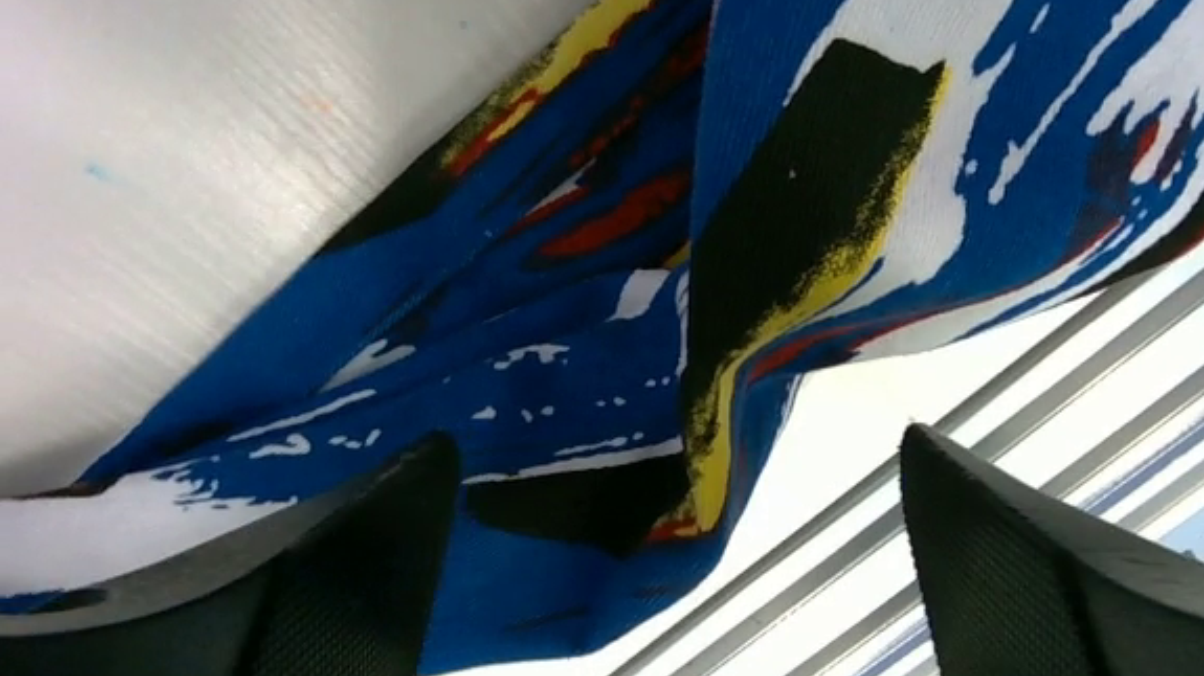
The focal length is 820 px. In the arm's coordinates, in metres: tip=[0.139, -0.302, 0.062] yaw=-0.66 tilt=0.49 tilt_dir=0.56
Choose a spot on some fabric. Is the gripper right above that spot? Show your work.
Fabric: at (641, 298)
Where the gripper would land: (644, 365)
Error right in the picture ≈ 0.000 m
Error up in the picture ≈ 0.013 m
Picture right, in the arm's axes = (cos(yaw), sin(yaw)) = (cos(-0.66), sin(-0.66)) = (0.790, -0.613)
Picture up, in the arm's axes = (-sin(yaw), cos(yaw)) = (0.613, 0.790)
Move = error right × picture right + error up × picture up = 0.000 × (0.790, -0.613) + 0.013 × (0.613, 0.790) = (0.008, 0.010) m
Target = tip + move = (0.139, -0.302) + (0.008, 0.010) = (0.147, -0.292) m
Distance to move = √(0.008² + 0.010²) = 0.013 m
Lined up (within 0.02 m)? 0.013 < 0.02, so yes
